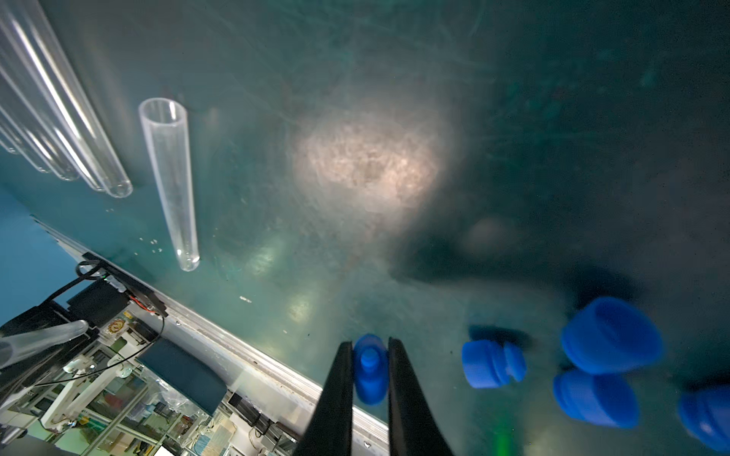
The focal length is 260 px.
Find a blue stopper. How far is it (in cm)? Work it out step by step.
Position in the image: (368, 352)
Opposite edges: (354, 370), (387, 369)
Size in the image = sqrt((387 - 354)^2 + (370 - 369)^2) = 33 px
Actual size ≈ 1.1 cm
Distance from the camera = focal length * actual size / size in the image = 260 * 1.1 / 33 = 8.7 cm
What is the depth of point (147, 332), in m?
0.731
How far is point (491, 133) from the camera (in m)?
0.067
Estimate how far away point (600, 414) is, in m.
0.077
